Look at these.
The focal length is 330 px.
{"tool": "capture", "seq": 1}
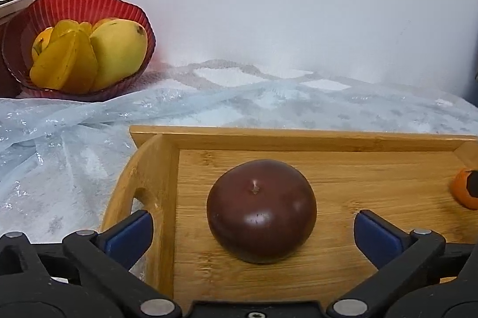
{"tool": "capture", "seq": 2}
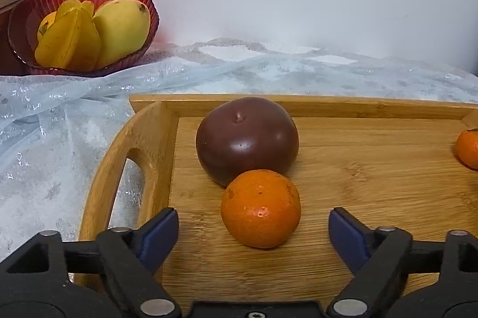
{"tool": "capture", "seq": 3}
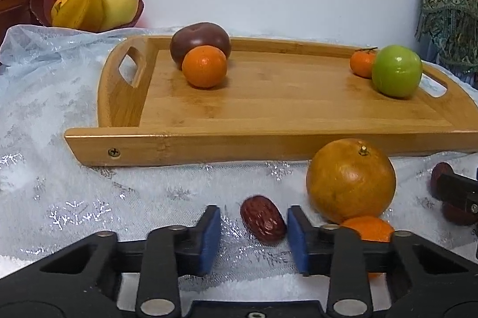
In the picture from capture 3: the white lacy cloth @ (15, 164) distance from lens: 19.2 cm.
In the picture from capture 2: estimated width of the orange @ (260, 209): 4.2 cm.
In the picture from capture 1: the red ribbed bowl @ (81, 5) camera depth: 43.9 cm.
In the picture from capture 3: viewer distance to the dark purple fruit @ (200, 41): 32.5 cm.
